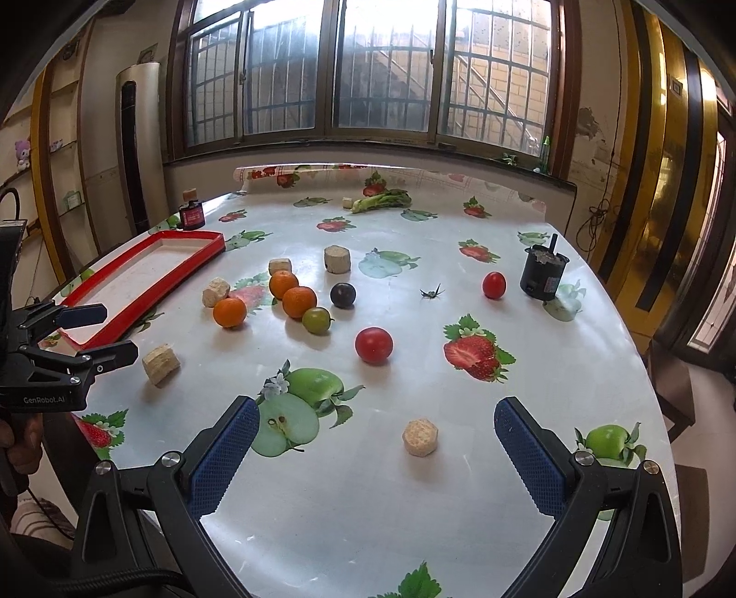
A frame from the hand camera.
whats closer to the camera the surface at column 378, row 186 or the surface at column 509, row 172
A. the surface at column 378, row 186
B. the surface at column 509, row 172
A.
How far away does the surface at column 420, row 75 sit from the point where this was shot?
A. 53 cm
B. 112 cm
C. 239 cm
B.
Is it the surface at column 362, row 130 or the surface at column 207, row 145 that's farther from the camera?
A. the surface at column 362, row 130
B. the surface at column 207, row 145
B.
Tell me the distance from the viewpoint to the surface at column 154, row 170.
A. 137 cm
B. 80 cm
C. 47 cm
A.
distance from camera to the surface at column 391, row 421?
A. 41 cm
B. 20 cm
C. 29 cm
D. 14 cm
B.
Judging from the image, how far is the surface at column 509, row 172 from the surface at column 207, row 145?
A. 97 cm
B. 202 cm
B.
